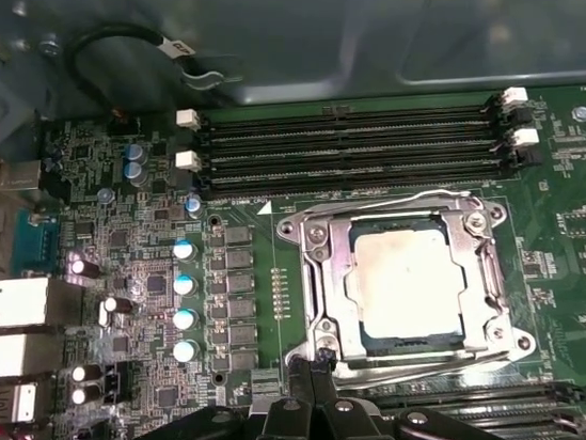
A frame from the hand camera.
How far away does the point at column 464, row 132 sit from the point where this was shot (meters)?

That's 0.200 m.

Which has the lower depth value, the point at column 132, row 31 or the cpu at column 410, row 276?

The point at column 132, row 31, by the look of it.

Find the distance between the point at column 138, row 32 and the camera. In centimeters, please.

The depth is 15.2 cm.

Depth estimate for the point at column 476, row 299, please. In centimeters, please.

The camera is 17.7 cm from the point at column 476, row 299.

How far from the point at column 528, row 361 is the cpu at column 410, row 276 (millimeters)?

Roughly 60 mm in a straight line.

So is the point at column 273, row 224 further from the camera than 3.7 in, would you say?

yep

